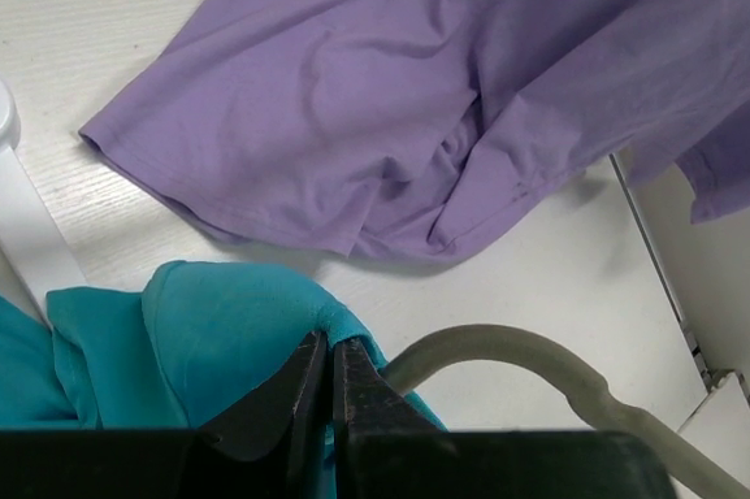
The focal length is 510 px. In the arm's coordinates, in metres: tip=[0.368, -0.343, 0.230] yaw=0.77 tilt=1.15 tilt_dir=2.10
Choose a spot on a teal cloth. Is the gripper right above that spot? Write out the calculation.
Teal cloth: at (120, 337)
Where the gripper would land: (193, 369)
Error right in the image ≈ -0.048 m
Error up in the image ≈ 0.016 m
Image right, in the arm's axes = (cos(yaw), sin(yaw)) = (cos(0.77), sin(0.77)) = (0.718, 0.696)
Image up, in the arm's axes = (-sin(yaw), cos(yaw)) = (-0.696, 0.718)
Move = error right · image right + error up · image up = -0.048 · (0.718, 0.696) + 0.016 · (-0.696, 0.718) = (-0.046, -0.022) m
Goal = tip + move = (0.368, -0.343) + (-0.046, -0.022) = (0.322, -0.365) m
Distance to move = √((-0.046)² + (-0.022)²) = 0.051 m
Lined up (within 0.02 m)? 0.051 ≥ 0.02, so no
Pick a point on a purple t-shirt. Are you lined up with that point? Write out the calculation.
Purple t-shirt: at (363, 111)
Where the gripper would land: (193, 369)
Error right in the image ≈ 0.113 m
Error up in the image ≈ 0.198 m
Image right, in the arm's axes = (cos(yaw), sin(yaw)) = (cos(0.77), sin(0.77)) = (0.718, 0.696)
Image up, in the arm's axes = (-sin(yaw), cos(yaw)) = (-0.696, 0.718)
Move = error right · image right + error up · image up = 0.113 · (0.718, 0.696) + 0.198 · (-0.696, 0.718) = (-0.057, 0.221) m
Goal = tip + move = (0.368, -0.343) + (-0.057, 0.221) = (0.311, -0.122) m
Distance to move = √((-0.057)² + 0.221²) = 0.228 m
Lined up (within 0.02 m)? 0.228 ≥ 0.02, so no
